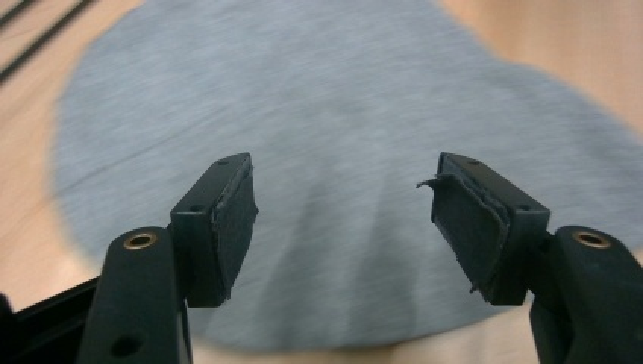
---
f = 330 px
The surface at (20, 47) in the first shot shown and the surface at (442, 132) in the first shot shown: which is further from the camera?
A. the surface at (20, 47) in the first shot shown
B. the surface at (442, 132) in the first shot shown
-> A
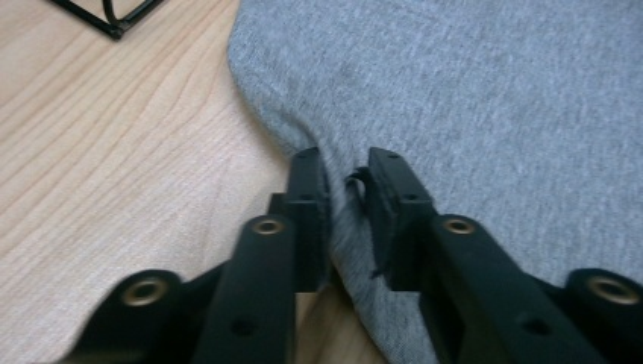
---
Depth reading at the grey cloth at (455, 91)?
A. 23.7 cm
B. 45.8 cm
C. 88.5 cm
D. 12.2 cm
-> D
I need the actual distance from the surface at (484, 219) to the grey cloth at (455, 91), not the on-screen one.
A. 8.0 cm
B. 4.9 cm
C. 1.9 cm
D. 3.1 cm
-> B
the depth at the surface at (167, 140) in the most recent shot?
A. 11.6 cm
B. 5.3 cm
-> A
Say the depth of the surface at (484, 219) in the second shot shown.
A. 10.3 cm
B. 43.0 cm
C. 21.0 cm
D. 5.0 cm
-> A
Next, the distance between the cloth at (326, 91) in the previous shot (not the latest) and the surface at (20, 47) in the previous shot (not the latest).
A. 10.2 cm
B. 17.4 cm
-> B
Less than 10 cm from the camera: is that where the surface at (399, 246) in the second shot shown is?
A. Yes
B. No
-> A
